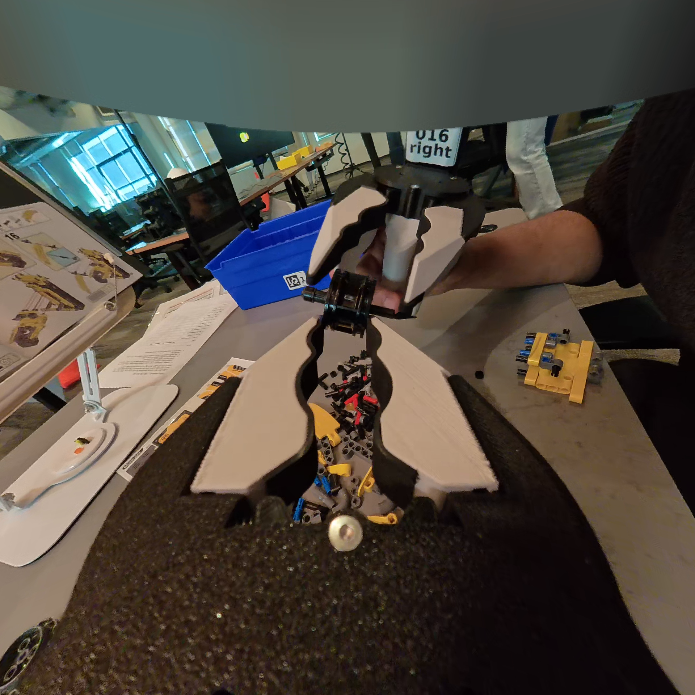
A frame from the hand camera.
Relative to the camera, the grey table at (586, 470) sits at a depth of 190 mm.
The 3D distance between the open instruction booklet at (41, 270) and the black axle at (314, 294) comes to 354 mm.
Taking depth into account, the point at (572, 259) and the blue bin at (263, 259) are 430 mm apart.
The additional distance from the camera to the open instruction booklet at (41, 270), beyond the point at (660, 289), is 83 mm.
From the lens, the blue bin at (263, 259) is about 490 mm away.
The partly built yellow block at (556, 363) sits deeper in the scene than the black axle at (314, 294), by 89 mm.
The point at (572, 259) has a depth from the camera of 331 mm.
